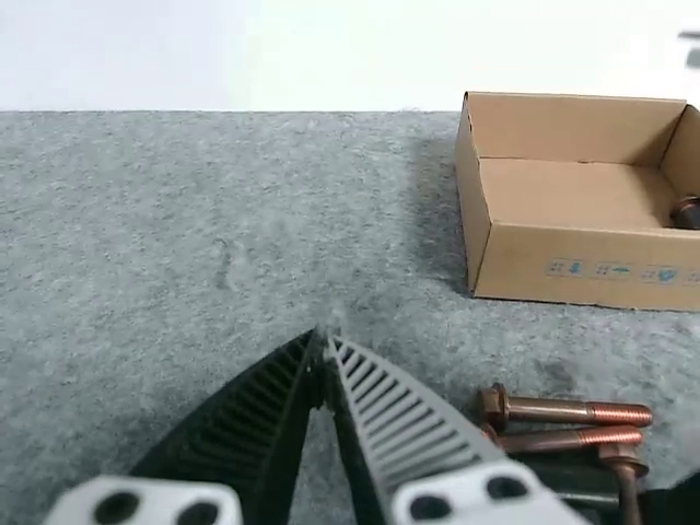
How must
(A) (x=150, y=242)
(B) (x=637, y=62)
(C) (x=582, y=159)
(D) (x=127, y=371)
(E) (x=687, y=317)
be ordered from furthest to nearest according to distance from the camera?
(B) (x=637, y=62) > (C) (x=582, y=159) > (A) (x=150, y=242) > (E) (x=687, y=317) > (D) (x=127, y=371)

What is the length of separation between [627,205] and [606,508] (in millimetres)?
213

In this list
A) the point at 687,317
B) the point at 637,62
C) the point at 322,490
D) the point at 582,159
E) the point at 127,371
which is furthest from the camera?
the point at 637,62

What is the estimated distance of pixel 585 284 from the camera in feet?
0.820

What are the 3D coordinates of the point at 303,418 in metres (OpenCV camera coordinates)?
(-0.011, 0.036, 0.115)

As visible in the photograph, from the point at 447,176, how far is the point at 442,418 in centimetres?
28.2

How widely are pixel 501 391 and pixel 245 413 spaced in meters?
0.142

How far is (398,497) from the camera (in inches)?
2.91

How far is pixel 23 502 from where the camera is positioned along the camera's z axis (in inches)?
7.56

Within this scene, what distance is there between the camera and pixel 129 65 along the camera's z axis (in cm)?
40.7

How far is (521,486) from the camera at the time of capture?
0.074 meters

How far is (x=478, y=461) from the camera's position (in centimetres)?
8.1

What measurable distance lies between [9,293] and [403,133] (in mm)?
291

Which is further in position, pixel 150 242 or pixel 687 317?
pixel 150 242

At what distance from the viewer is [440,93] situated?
42.0cm

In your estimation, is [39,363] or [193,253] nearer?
[39,363]

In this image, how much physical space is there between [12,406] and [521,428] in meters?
0.226

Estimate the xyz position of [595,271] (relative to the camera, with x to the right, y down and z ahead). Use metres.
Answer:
(0.120, 0.004, 0.243)

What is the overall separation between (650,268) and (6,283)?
34.1 cm

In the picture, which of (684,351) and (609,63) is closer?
(684,351)

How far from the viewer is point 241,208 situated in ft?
1.082

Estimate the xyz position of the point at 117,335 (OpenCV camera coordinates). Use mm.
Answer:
(-118, 37, 252)

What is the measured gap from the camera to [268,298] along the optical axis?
26.9 centimetres
